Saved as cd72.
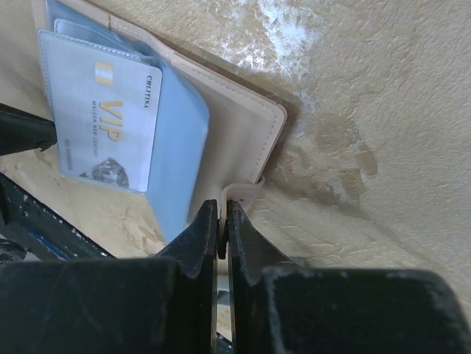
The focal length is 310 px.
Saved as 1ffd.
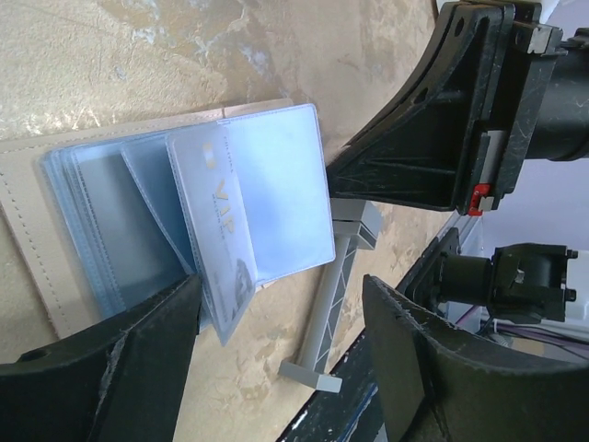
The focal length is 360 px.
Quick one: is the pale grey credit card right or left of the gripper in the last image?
left
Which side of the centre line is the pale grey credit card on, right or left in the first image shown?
left
